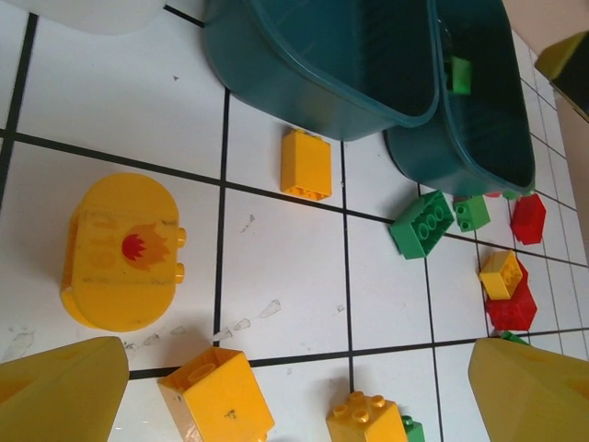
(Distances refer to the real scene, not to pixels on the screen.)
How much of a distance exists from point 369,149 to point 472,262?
174 millimetres

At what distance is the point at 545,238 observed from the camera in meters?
0.518

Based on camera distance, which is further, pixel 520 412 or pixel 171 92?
pixel 171 92

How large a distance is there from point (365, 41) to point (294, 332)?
249 mm

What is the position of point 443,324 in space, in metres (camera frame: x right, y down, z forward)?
(0.133, 0.089, 0.319)

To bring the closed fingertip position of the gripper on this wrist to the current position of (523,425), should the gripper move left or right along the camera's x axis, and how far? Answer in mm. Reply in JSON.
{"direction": "right", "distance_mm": 46}

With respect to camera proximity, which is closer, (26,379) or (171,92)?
(26,379)

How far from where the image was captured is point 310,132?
0.261 m

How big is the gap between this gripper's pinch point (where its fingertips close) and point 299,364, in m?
0.135

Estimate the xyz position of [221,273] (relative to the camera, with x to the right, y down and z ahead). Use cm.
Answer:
(-3.9, 2.7, 20.0)

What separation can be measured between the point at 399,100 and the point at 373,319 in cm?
16.3

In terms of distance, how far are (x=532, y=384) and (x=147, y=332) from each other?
15.4 cm

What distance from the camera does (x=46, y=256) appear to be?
0.498 feet

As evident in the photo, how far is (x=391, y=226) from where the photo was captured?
29.2 centimetres

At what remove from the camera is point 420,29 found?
0.274m

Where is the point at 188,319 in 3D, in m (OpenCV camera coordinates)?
(-0.053, 0.048, 0.183)

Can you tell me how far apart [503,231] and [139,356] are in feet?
1.397

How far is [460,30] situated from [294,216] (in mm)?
343

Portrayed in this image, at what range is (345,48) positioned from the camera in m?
0.305

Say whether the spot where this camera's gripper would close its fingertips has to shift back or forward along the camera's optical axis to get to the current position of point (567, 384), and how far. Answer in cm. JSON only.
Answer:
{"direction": "back", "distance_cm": 2.6}

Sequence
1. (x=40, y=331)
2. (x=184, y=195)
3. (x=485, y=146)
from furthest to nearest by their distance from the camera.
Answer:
(x=485, y=146), (x=184, y=195), (x=40, y=331)

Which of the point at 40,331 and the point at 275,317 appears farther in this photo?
the point at 275,317

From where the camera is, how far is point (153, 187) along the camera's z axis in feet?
0.505

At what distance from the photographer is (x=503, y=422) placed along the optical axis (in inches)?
3.18

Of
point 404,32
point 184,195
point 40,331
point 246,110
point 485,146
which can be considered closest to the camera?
point 40,331

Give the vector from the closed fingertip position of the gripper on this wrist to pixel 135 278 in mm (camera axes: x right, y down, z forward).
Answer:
(-63, -12, 48)

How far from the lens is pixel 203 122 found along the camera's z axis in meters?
0.211
